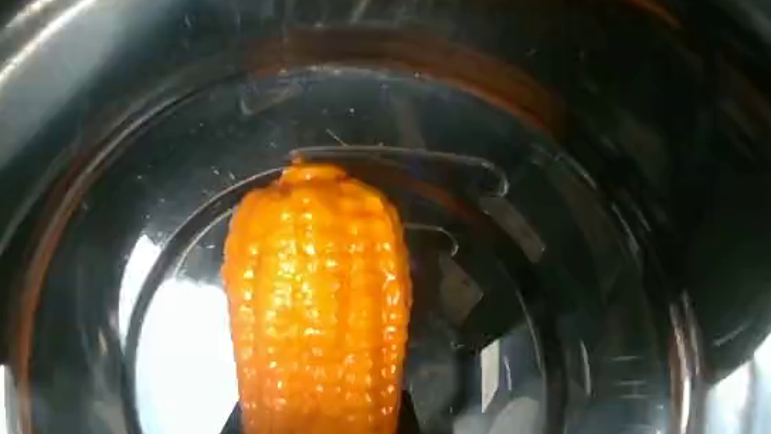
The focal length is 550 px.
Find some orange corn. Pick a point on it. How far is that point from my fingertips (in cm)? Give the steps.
Where the fingertips would meet: pixel (329, 414), depth ≈ 15.6 cm
Orange corn: pixel (318, 280), depth ≈ 10.8 cm
Ahead = object depth - fingertip depth = 10.8 - 15.6 = -4.8 cm
Right of the fingertips ≈ 0.0 cm
Down from the fingertips ≈ -4.3 cm
Total distance = √(ahead² + right² + down²) = √((-4.8)² + 0.0² + (-4.3)²) = 6.4 cm
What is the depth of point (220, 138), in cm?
17.0
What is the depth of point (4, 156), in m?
0.145
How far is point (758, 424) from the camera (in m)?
0.140
